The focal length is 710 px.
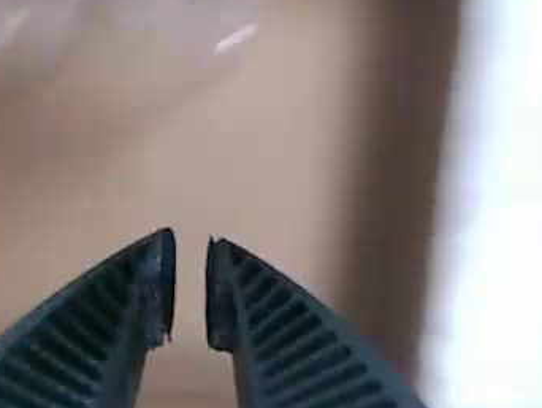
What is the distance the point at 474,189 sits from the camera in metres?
0.21

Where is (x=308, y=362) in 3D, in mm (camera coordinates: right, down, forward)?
(5, 23, 104)

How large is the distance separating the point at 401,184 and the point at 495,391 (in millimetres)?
66

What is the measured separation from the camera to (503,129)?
0.697 ft

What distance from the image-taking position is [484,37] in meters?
0.21

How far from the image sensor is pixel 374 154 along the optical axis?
21.4cm

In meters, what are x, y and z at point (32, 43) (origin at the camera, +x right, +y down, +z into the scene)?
(-0.073, -0.049, 0.213)

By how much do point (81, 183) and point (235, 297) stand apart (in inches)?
4.32

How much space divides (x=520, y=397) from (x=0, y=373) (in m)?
0.17

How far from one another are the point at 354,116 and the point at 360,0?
3.4 centimetres

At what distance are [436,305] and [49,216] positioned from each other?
119mm

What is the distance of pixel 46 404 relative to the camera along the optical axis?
93 mm

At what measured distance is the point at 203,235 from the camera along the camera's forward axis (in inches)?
8.53

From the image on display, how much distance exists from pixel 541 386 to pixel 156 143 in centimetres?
13.4

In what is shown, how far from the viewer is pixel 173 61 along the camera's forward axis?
0.700 ft

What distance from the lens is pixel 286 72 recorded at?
213mm

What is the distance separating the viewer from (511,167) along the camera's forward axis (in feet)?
0.70

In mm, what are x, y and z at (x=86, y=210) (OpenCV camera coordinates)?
(-57, 2, 217)
